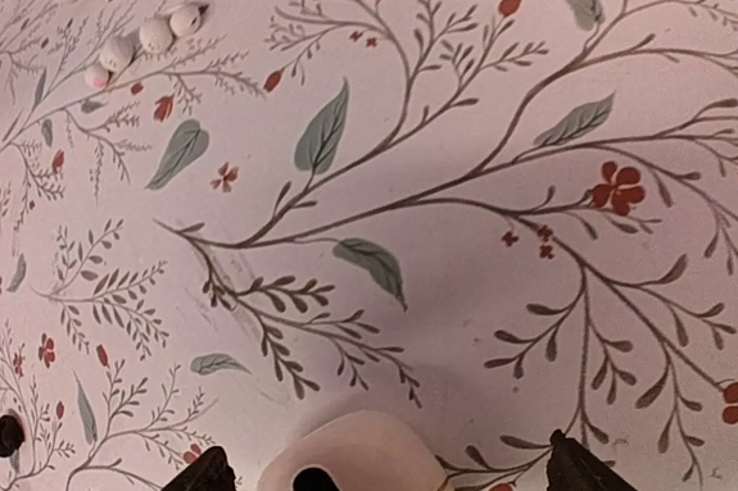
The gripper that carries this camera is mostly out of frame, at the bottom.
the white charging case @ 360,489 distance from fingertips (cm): 1.1
